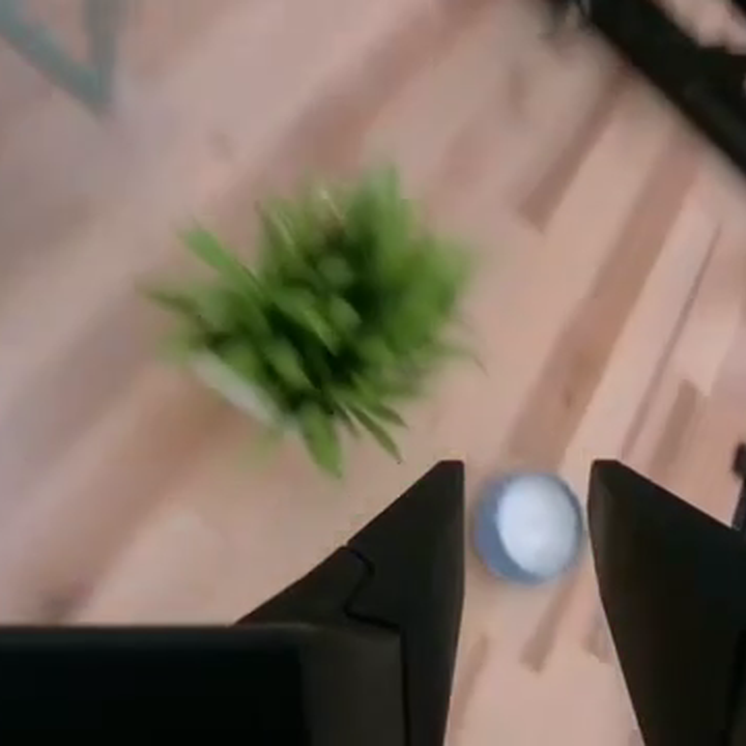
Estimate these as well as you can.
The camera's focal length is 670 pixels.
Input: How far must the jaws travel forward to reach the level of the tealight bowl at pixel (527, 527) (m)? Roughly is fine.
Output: 0.22 m
